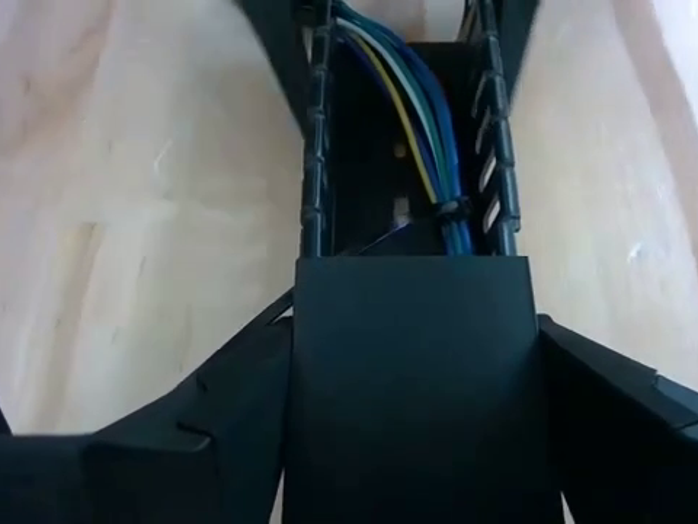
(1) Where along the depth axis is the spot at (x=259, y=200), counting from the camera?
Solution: 0.160 m
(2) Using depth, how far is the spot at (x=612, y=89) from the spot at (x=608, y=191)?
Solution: 0.045 m
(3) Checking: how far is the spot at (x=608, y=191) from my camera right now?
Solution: 0.151 m
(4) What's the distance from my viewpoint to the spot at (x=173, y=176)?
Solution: 0.166 m
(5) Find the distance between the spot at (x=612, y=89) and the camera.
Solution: 0.167 m
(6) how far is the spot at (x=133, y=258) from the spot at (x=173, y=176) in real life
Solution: 0.032 m
